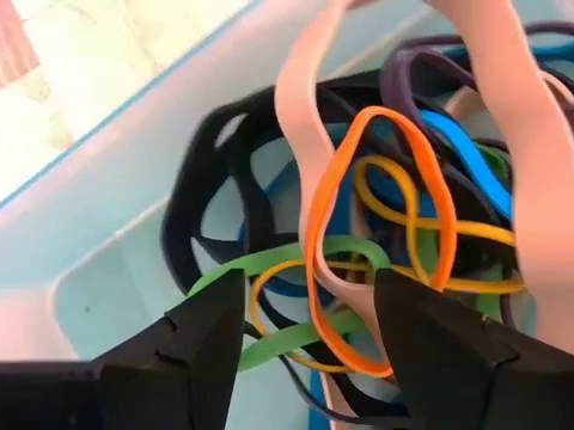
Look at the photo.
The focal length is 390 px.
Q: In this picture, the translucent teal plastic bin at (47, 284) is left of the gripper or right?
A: left
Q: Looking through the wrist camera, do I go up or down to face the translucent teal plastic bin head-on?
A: down
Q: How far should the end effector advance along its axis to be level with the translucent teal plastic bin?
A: around 2.2in
